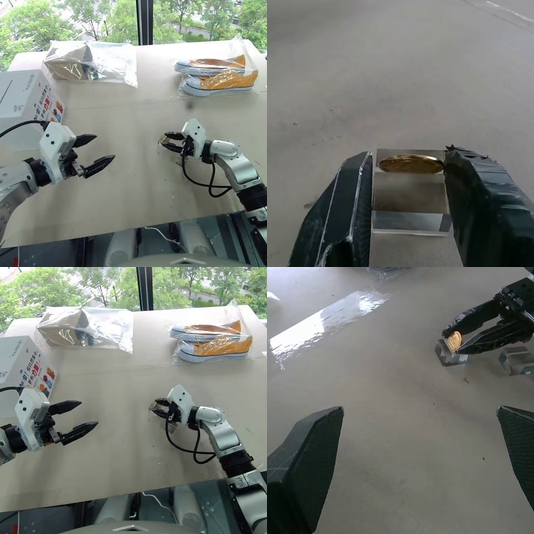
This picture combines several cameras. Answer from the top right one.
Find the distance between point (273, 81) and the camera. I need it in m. 0.172 metres.
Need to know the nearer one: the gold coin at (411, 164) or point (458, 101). The gold coin at (411, 164).
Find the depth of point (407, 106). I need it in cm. 16.7 centimetres.
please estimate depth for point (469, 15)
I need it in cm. 25.6 centimetres.
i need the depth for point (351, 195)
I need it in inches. 2.7 inches.
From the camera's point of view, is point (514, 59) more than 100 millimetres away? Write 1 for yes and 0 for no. 1
